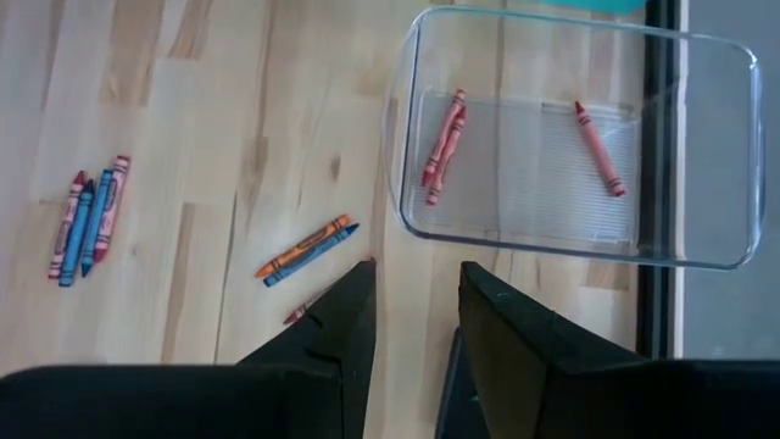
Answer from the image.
Distance from the jaw tips to the blue crayon located at <88, 193> along the approach axis in cm?
Answer: about 22.1 cm
Side of the blue crayon located at <88, 193> with respect to the end effector: left or right?
Answer: left
How far off is the orange crayon located at <343, 221> from whoever took this picture in cm?
Answer: about 33.8 cm
How far across, left or right, is the orange crayon located at <343, 221> from the jaws in cm?
Answer: 4.8 cm to the left
Sideways distance, fingertips to the pink crayon located at <123, 160> in cm?
Answer: 23.6 cm to the left
how far forward must the claw go to be level with the pink crayon located at <123, 160>
Report lengths in cm.
Answer: about 23.6 cm
